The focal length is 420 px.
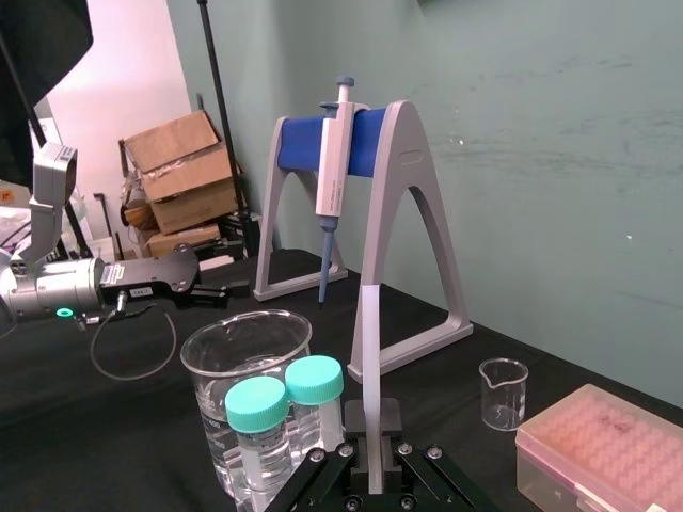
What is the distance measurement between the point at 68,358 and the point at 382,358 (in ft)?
1.36

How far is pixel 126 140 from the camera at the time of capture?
1.69 meters

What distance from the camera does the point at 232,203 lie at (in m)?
1.88

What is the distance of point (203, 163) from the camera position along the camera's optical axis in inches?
69.73

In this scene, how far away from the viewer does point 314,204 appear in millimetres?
679

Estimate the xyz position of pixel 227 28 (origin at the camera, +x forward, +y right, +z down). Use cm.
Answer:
(162.9, -46.0, -91.8)

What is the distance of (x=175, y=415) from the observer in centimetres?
41.3

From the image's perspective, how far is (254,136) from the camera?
169.1 centimetres

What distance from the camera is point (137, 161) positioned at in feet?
5.60

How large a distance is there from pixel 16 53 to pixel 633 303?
56.77 inches

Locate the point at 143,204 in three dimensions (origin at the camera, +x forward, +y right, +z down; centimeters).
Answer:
(206.9, -100.0, -29.0)

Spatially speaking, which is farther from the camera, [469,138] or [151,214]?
[151,214]

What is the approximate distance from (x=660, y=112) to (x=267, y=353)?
562mm

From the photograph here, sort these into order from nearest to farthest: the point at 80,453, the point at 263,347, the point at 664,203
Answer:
the point at 263,347, the point at 80,453, the point at 664,203

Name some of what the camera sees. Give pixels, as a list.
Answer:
- rod [370,321]

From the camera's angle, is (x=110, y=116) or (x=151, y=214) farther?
(x=110, y=116)

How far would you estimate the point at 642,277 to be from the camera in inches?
23.42

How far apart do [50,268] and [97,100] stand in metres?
2.29
